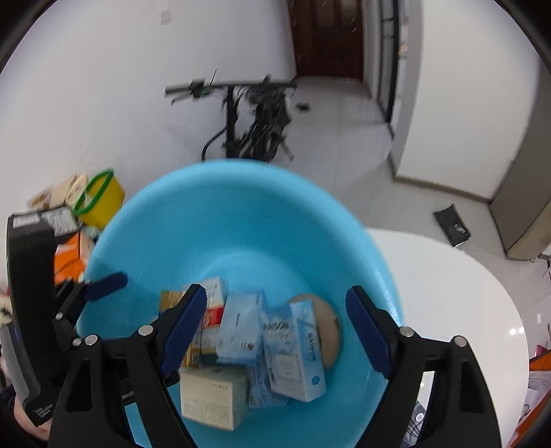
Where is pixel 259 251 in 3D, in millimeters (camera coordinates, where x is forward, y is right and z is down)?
(239, -17, 23)

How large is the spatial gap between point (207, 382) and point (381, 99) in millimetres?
3029

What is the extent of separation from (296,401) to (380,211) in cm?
127.9

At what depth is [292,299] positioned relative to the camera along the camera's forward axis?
0.647 ft

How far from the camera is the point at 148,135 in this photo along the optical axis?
2.573ft

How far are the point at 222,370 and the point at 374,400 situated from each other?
15.9cm

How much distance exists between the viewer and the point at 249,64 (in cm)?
149.8

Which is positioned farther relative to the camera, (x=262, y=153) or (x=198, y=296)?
(x=262, y=153)

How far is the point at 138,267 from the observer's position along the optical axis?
0.211 meters

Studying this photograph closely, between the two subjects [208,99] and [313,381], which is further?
[208,99]

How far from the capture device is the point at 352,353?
0.437ft

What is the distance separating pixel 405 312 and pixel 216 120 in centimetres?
149.0

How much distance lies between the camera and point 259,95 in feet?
3.128

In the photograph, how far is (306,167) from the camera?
154.8cm

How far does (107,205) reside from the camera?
0.382m

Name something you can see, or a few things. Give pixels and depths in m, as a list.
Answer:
- cream box (215,396): 0.147 m

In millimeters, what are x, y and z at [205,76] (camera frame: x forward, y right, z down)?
(1036, -439, -988)

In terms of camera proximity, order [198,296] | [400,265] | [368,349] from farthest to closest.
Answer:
[400,265], [198,296], [368,349]
